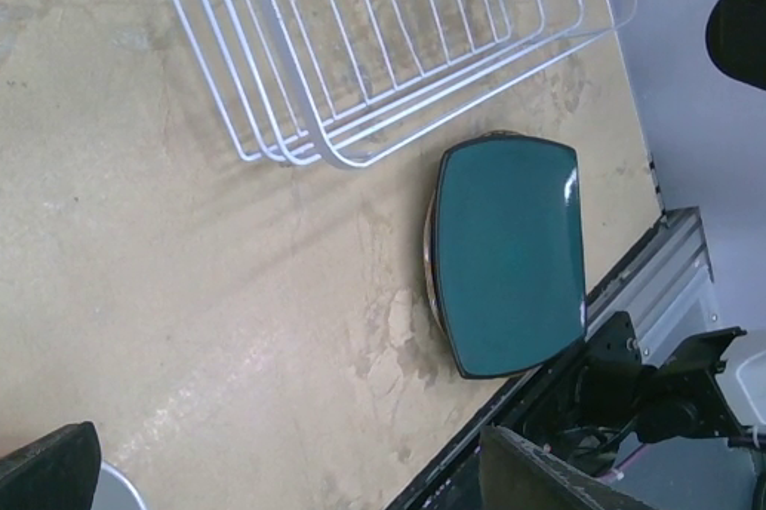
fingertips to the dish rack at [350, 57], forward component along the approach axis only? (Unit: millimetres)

357 mm.

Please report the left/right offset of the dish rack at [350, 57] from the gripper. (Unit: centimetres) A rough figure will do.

Roughly 3 cm to the right for the dish rack at [350, 57].

